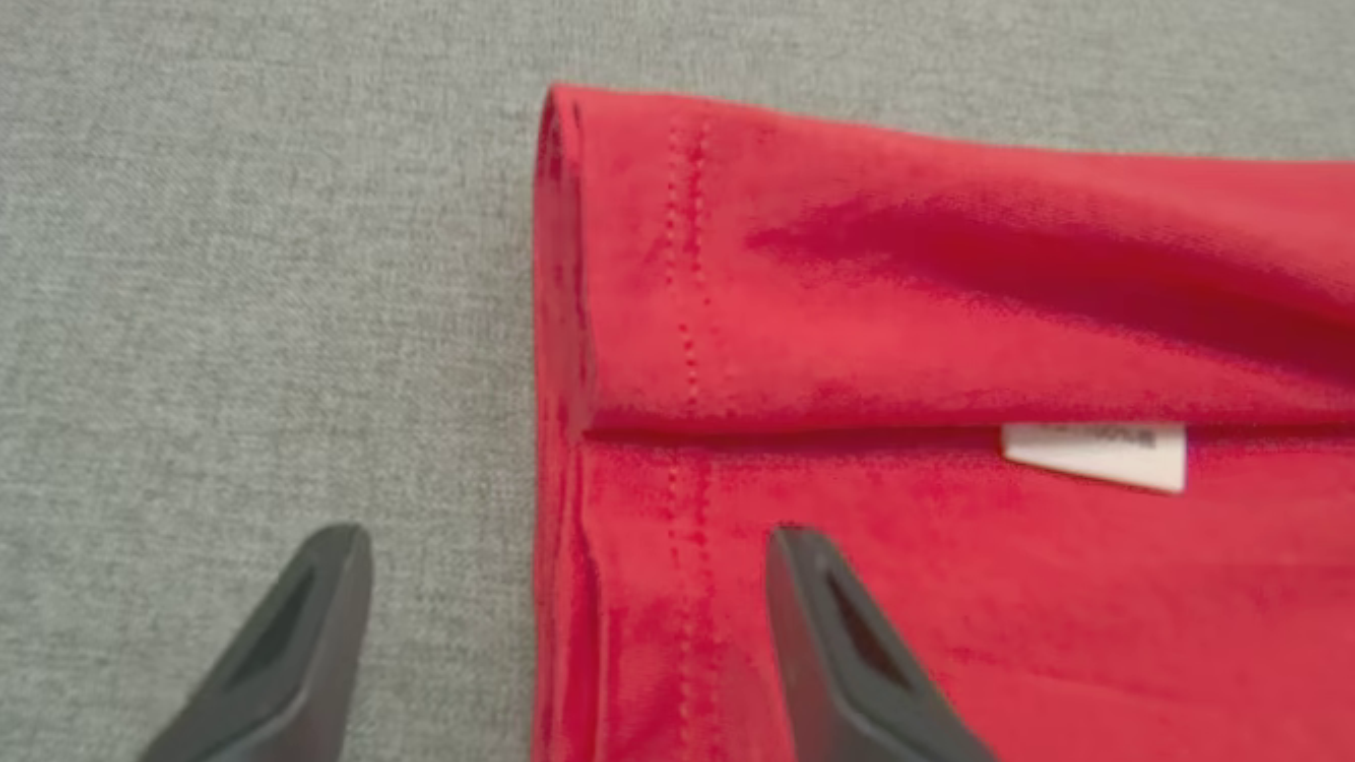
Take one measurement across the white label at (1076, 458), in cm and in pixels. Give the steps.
Real size: about 2.6 cm
Edges: (1006, 458), (1185, 458)
Size in pixels = 1185 - 1006 = 179 px
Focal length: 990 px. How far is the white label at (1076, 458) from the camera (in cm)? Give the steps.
Depth = focal length * real size / size in pixels = 990 * 2.6 / 179 = 14.4 cm
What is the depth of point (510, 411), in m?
0.14
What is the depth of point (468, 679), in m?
0.12
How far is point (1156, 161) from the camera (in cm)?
16.1
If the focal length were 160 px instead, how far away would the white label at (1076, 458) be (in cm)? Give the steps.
Depth = focal length * real size / size in pixels = 160 * 2.6 / 179 = 2.3 cm
